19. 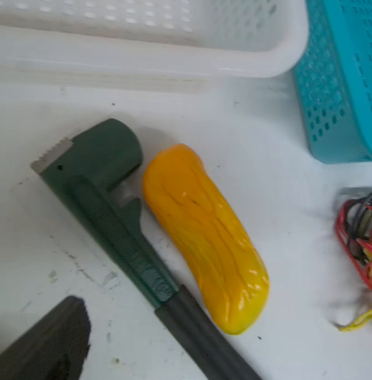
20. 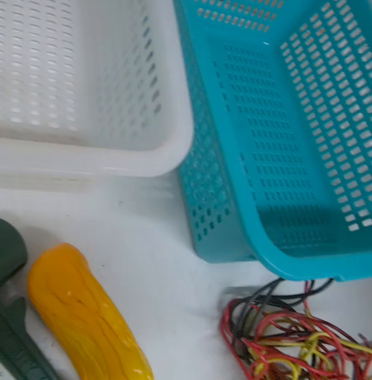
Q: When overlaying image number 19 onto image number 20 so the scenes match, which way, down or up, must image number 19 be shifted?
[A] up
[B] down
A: B
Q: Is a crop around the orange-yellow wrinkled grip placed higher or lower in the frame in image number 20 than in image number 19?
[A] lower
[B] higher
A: A
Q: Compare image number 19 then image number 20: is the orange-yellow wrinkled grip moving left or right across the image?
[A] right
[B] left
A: B
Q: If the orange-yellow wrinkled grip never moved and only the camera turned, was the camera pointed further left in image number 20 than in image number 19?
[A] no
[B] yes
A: A
